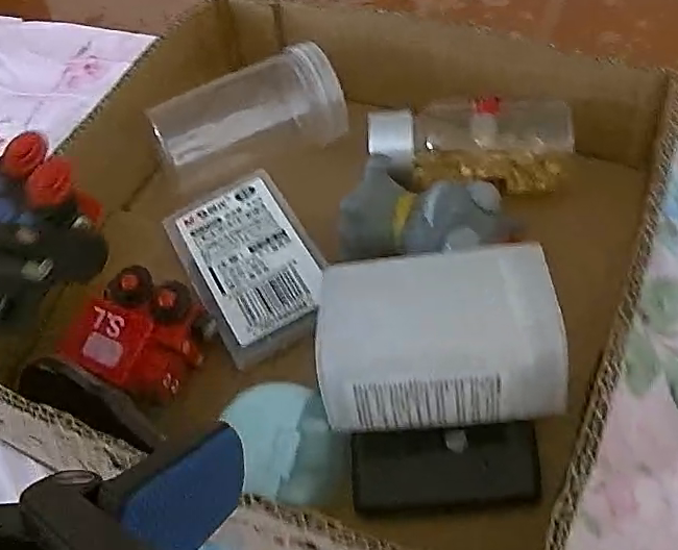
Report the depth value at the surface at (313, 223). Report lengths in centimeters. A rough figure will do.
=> 36 cm, roughly.
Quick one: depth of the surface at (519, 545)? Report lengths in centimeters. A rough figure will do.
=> The depth is 26 cm.
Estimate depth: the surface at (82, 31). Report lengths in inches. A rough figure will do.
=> It's roughly 20 in from the lens.
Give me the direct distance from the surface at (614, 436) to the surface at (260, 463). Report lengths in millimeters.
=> That's roughly 139 mm.
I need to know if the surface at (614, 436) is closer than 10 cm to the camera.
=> no
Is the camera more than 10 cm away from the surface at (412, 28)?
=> yes
